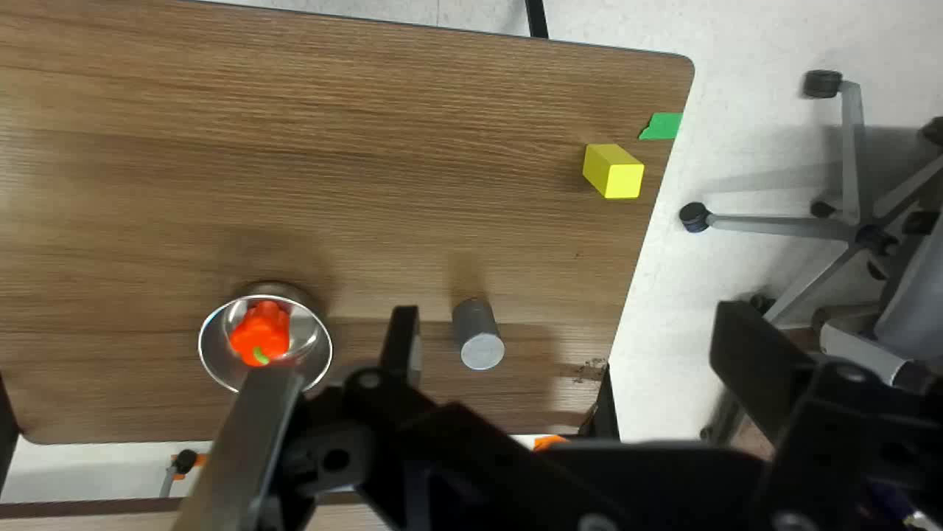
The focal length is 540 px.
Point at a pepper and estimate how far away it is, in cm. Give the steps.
Location: (260, 334)
Edge pixels: (241, 357), (286, 312)
Size in pixels = √((286 − 241)² + (357 − 312)²) = 64 px
True size ≈ 5.6 cm
Distance from the camera = focal length × true size / size in pixels = 540 × 5.6 / 64 = 47.2 cm
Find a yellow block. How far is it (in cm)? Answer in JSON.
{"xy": [614, 168], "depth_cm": 46.0}
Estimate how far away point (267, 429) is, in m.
0.097
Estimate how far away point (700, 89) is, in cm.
120.0
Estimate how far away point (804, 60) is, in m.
1.198
